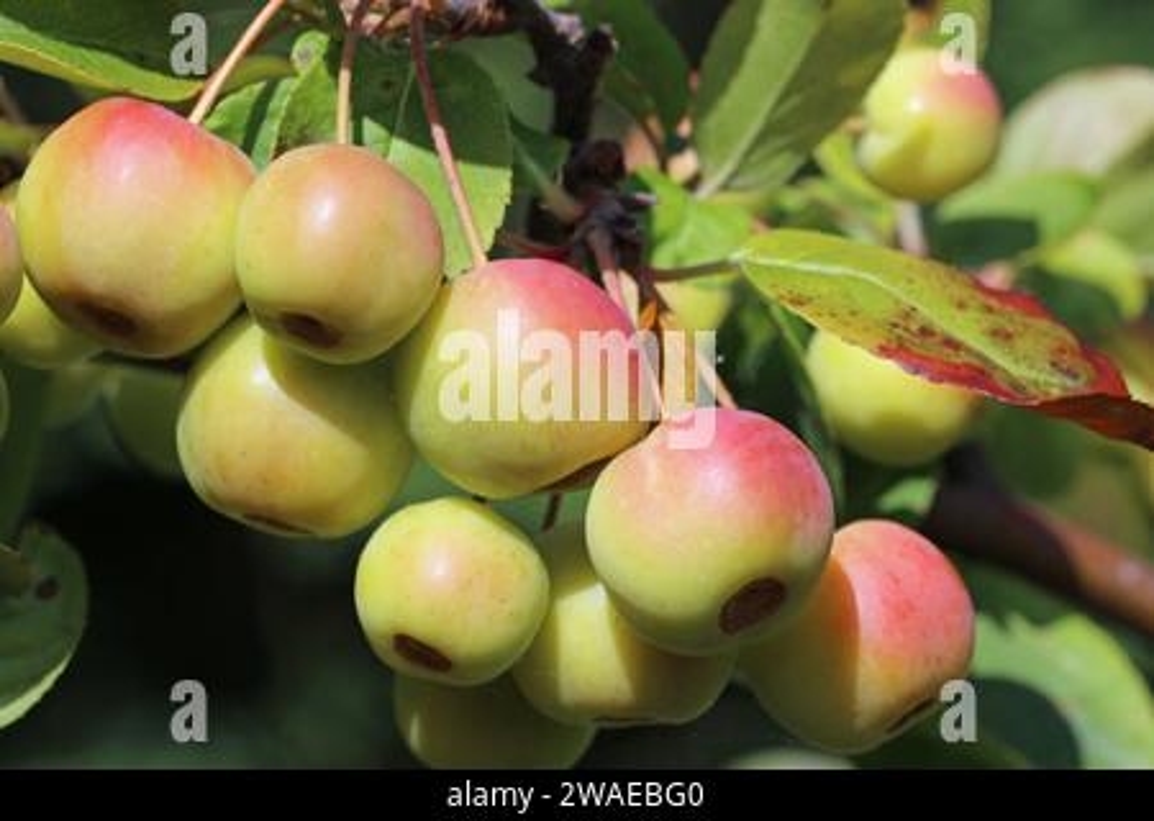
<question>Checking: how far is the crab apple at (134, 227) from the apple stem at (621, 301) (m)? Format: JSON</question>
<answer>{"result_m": 0.064}</answer>
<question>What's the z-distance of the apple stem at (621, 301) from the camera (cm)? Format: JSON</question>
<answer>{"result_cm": 36.5}</answer>
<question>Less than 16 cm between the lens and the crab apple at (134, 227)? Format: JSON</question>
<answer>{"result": false}</answer>
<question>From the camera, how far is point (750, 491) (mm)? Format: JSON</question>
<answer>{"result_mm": 335}</answer>
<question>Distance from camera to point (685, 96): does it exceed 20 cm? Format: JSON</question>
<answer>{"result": true}</answer>
